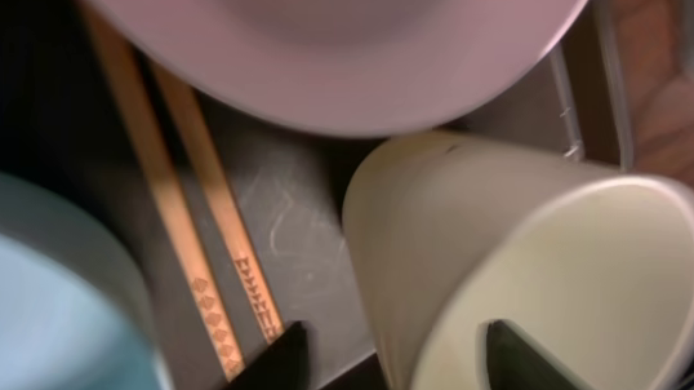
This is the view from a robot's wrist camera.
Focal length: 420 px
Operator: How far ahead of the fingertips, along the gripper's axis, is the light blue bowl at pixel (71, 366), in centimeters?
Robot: Approx. 2.1 centimeters.
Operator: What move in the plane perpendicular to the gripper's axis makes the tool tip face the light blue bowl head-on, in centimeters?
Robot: Left 9.9 centimeters / down 3.3 centimeters.
